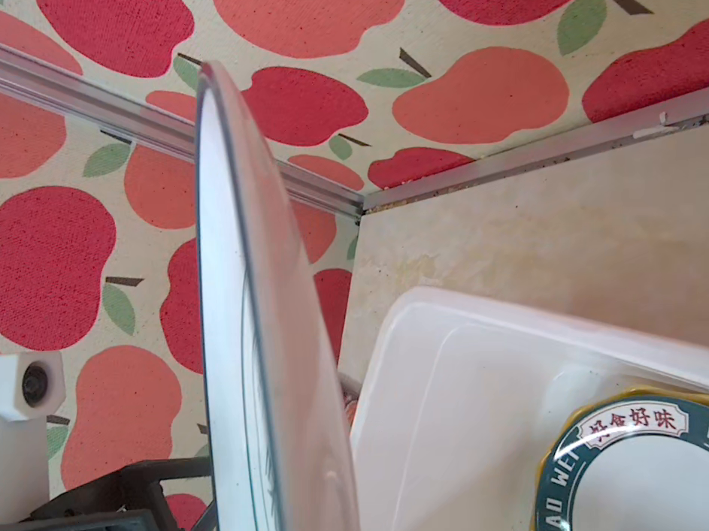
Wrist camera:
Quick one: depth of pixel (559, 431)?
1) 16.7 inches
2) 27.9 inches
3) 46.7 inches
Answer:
1
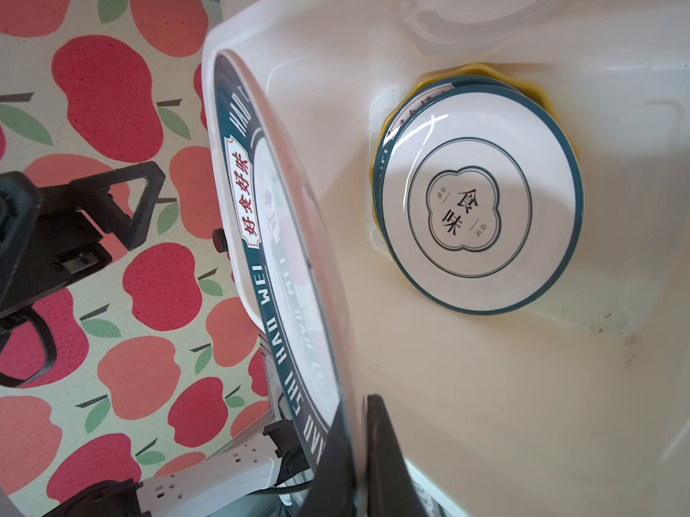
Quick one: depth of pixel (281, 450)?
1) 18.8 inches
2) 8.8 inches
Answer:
1
